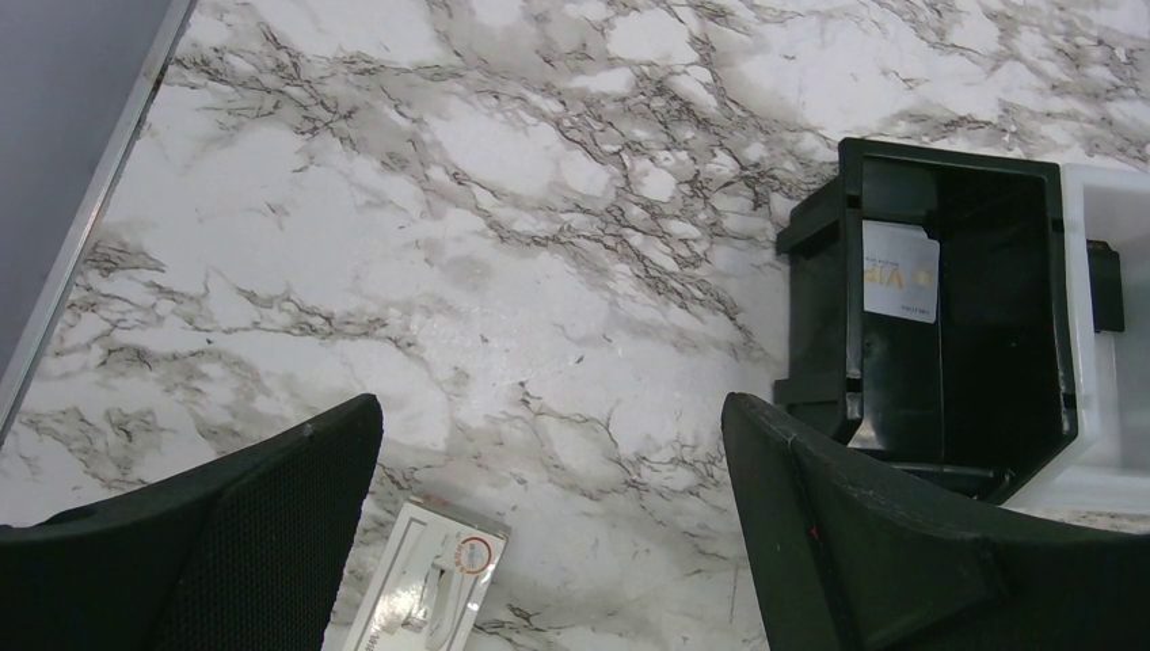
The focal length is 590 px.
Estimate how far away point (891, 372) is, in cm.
35.5
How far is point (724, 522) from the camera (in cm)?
33.3
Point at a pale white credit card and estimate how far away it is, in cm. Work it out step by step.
Location: (899, 251)
Endpoints: (898, 317), (901, 226)
Size in pixels = √((901 - 898)² + (317 - 226)²) = 91 px
True size ≈ 5.8 cm
Depth = focal length × true size / size in pixels = 590 × 5.8 / 91 = 37.6 cm
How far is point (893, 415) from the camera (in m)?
0.351
